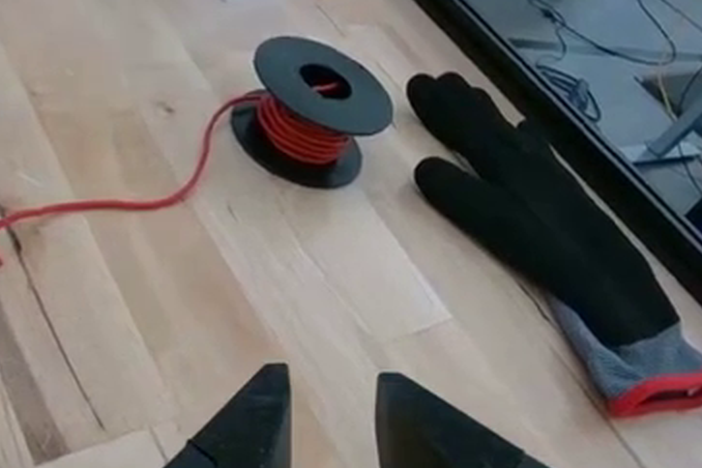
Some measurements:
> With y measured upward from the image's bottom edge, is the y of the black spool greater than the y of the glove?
Yes.
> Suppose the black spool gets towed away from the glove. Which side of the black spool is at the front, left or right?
Left.
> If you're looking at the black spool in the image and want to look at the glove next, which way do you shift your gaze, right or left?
Right.
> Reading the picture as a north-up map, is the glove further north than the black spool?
No.
